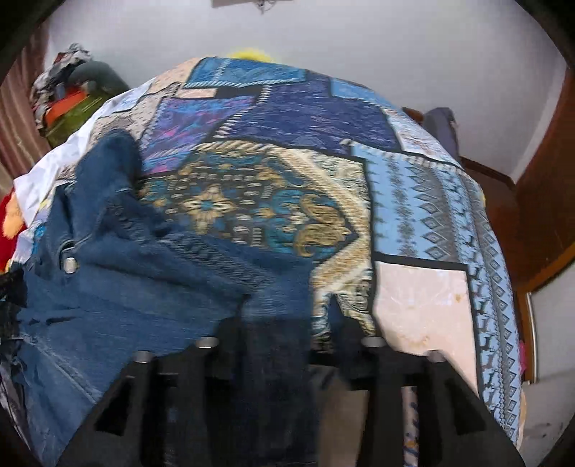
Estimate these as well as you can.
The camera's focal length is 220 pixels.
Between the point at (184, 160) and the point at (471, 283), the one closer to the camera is the point at (471, 283).
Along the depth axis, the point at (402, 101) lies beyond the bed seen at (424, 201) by 78.5 cm.
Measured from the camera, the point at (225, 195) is 14.9 cm away.
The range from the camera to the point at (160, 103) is 32.3 cm.
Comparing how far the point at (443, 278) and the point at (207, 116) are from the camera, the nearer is the point at (443, 278).
